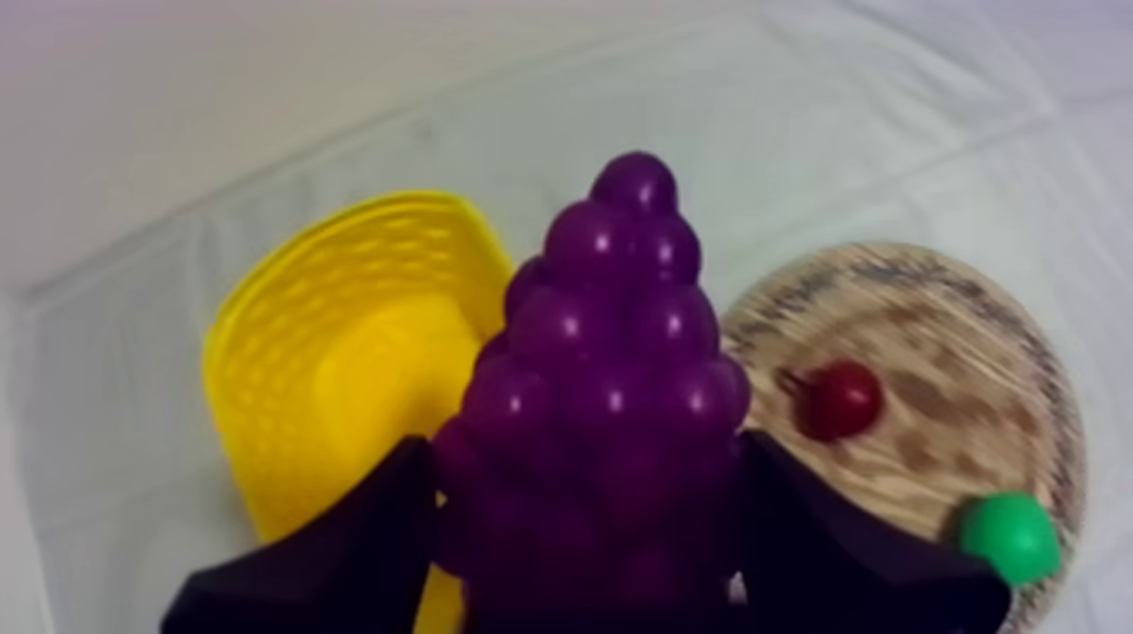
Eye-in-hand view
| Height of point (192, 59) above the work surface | 14.0 centimetres |
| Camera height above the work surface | 42.8 centimetres |
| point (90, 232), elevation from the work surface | 2.8 centimetres |
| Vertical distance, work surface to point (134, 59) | 16.6 centimetres |
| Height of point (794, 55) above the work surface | 0.0 centimetres |
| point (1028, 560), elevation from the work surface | 5.5 centimetres |
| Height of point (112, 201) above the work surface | 4.8 centimetres |
